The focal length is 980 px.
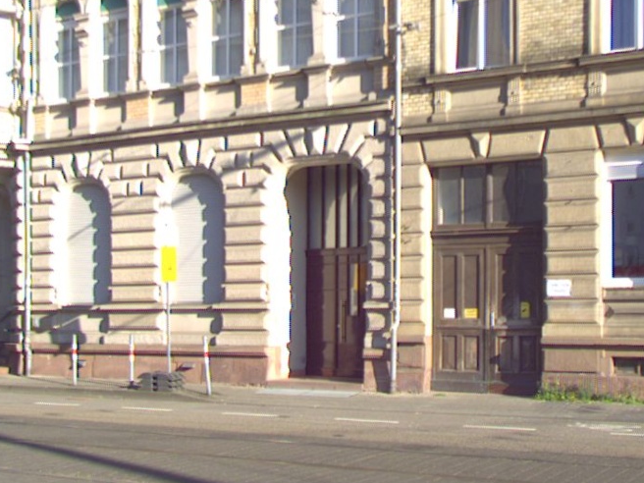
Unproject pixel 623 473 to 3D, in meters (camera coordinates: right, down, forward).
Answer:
(2.82, 2.11, 9.09)

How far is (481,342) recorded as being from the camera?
16.8m

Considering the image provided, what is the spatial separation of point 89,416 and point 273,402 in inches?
138

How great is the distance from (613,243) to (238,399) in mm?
6941

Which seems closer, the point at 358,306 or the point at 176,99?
the point at 358,306

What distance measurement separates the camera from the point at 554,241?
15.9 meters

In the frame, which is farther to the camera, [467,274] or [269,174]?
[269,174]

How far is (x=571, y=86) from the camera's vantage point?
52.7 feet

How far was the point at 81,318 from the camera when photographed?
68.2 ft

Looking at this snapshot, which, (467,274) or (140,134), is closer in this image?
(467,274)

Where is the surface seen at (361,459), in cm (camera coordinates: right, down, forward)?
(40, 218, 994)

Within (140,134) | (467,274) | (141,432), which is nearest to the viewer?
(141,432)

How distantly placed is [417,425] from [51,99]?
12.2 meters

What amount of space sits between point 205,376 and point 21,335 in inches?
195

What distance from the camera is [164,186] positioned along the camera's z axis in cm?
1985

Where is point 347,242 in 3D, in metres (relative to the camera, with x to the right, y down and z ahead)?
(0.47, 0.04, 19.06)

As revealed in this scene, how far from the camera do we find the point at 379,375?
17.2 meters

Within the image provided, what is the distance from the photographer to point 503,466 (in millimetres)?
9392

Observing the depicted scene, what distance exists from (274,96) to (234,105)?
89 cm

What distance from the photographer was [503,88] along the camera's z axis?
54.6ft

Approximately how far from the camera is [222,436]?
12.3 metres

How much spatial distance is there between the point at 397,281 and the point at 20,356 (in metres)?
9.07

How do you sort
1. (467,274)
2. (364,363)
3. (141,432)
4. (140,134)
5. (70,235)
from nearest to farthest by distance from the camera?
(141,432)
(467,274)
(364,363)
(140,134)
(70,235)
